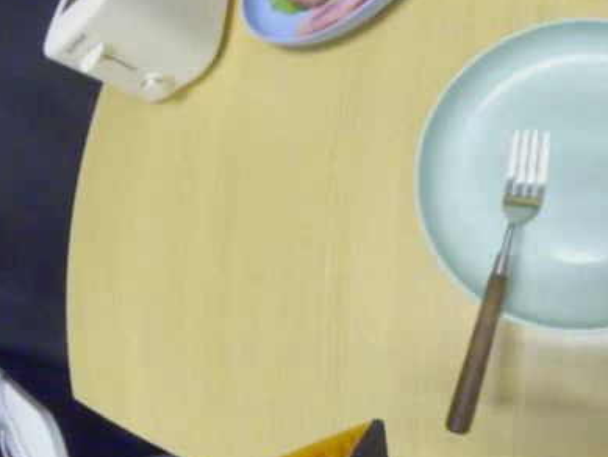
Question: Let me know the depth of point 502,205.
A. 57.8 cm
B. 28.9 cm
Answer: B

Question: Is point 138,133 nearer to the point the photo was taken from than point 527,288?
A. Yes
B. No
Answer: B

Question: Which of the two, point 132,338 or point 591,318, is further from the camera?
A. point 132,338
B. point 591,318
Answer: A

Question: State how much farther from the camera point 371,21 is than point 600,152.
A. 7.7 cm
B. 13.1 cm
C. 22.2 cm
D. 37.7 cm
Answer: B

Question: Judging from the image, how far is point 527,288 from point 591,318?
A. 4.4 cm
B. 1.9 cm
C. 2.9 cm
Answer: A

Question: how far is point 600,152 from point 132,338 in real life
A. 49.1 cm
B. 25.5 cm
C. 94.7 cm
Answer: A

